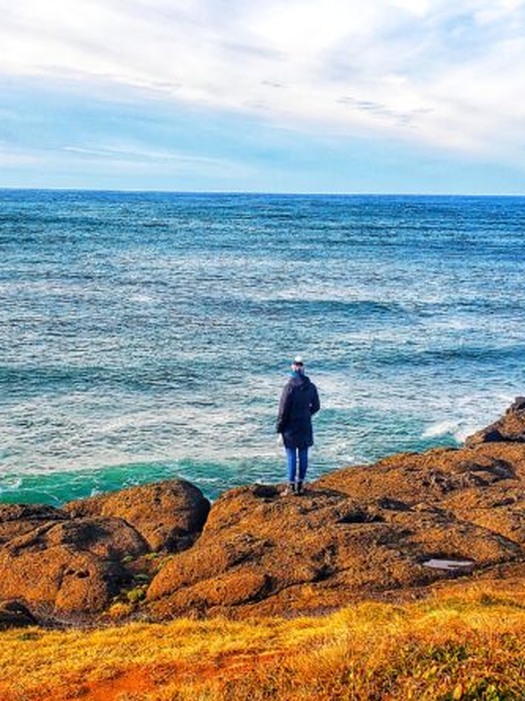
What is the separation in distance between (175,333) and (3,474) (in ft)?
64.1

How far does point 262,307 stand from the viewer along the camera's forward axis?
50.7 m

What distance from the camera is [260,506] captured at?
18089 mm

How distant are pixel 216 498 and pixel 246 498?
349cm

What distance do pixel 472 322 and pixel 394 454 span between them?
24176 millimetres

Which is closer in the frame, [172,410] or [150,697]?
[150,697]

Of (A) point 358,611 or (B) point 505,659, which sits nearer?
(B) point 505,659

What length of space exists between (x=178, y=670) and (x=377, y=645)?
9.38ft

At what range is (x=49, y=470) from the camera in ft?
78.5

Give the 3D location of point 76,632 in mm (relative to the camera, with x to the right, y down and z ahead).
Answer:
(-3004, 4544, 13314)

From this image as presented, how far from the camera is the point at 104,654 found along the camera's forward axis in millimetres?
11445

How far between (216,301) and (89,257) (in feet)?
92.9

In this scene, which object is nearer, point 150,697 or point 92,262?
point 150,697

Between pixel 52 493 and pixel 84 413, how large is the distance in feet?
22.2

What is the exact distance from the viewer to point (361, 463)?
25.1 m

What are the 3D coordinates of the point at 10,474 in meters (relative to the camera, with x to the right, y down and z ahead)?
(-7.19, 3.55, 23.37)

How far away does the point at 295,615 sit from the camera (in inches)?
548

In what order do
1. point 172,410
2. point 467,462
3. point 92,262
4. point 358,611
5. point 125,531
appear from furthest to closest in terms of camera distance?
point 92,262 > point 172,410 > point 467,462 > point 125,531 > point 358,611

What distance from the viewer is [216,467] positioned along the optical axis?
81.0 ft

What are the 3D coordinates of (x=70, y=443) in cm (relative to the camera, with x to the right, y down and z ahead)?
(-612, 296, 2610)

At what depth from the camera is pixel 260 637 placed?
1196 cm

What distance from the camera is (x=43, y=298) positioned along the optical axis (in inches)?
2045

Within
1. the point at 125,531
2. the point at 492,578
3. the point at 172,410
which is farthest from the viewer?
the point at 172,410
